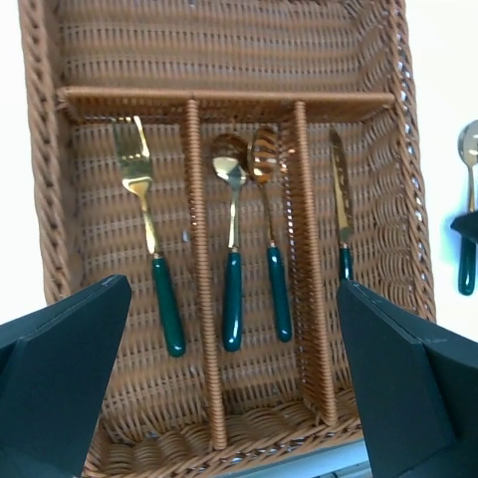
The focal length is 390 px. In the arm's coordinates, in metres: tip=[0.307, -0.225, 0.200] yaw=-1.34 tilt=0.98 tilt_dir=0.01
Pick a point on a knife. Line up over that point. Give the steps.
Knife: pixel (338, 158)
Going straight down, the gripper lands at: (171, 275)
Gap right in the image ≈ 0.150 m
Gap up in the image ≈ 0.109 m
Image right, in the arm's axes = (cos(yaw), sin(yaw)) = (cos(-1.34), sin(-1.34)) = (0.229, -0.973)
Image up, in the arm's axes = (-sin(yaw), cos(yaw)) = (0.973, 0.229)
Move = gap right · image right + gap up · image up = 0.150 · (0.229, -0.973) + 0.109 · (0.973, 0.229) = (0.140, -0.121) m
New position = tip + move = (0.307, -0.225) + (0.140, -0.121) = (0.447, -0.346) m
Distance to move = √(0.140² + (-0.121)²) = 0.185 m
Already lined up (within 0.02 m)? 0.185 ≥ 0.02, so no
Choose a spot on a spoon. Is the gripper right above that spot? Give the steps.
Spoon: pixel (229, 148)
Going straight down, the gripper lands at: (171, 275)
Gap right in the image ≈ 0.046 m
Gap up in the image ≈ 0.106 m
Image right, in the arm's axes = (cos(yaw), sin(yaw)) = (cos(-1.34), sin(-1.34)) = (0.229, -0.973)
Image up, in the arm's axes = (-sin(yaw), cos(yaw)) = (0.973, 0.229)
Move = gap right · image right + gap up · image up = 0.046 · (0.229, -0.973) + 0.106 · (0.973, 0.229) = (0.114, -0.020) m
New position = tip + move = (0.307, -0.225) + (0.114, -0.020) = (0.421, -0.245) m
Distance to move = √(0.114² + (-0.020)²) = 0.116 m
Lined up (within 0.02 m)? 0.116 ≥ 0.02, so no
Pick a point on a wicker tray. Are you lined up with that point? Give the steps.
Wicker tray: pixel (207, 69)
Going straight down, the gripper lands at: (171, 275)
Gap right in the image ≈ 0.026 m
Gap up in the image ≈ 0.175 m
Image right, in the arm's axes = (cos(yaw), sin(yaw)) = (cos(-1.34), sin(-1.34)) = (0.229, -0.973)
Image up, in the arm's axes = (-sin(yaw), cos(yaw)) = (0.973, 0.229)
Move = gap right · image right + gap up · image up = 0.026 · (0.229, -0.973) + 0.175 · (0.973, 0.229) = (0.176, 0.015) m
New position = tip + move = (0.307, -0.225) + (0.176, 0.015) = (0.483, -0.210) m
Distance to move = √(0.176² + 0.015²) = 0.177 m
Lined up (within 0.02 m)? 0.177 ≥ 0.02, so no
